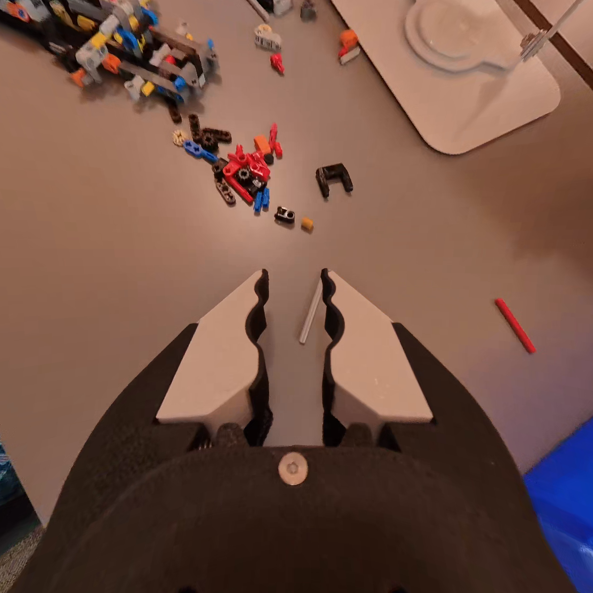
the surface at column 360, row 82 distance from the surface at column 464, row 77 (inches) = 4.1
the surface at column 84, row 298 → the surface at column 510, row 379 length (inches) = 12.5
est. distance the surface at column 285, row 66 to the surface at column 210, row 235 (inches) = 6.8
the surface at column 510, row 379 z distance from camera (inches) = 7.5
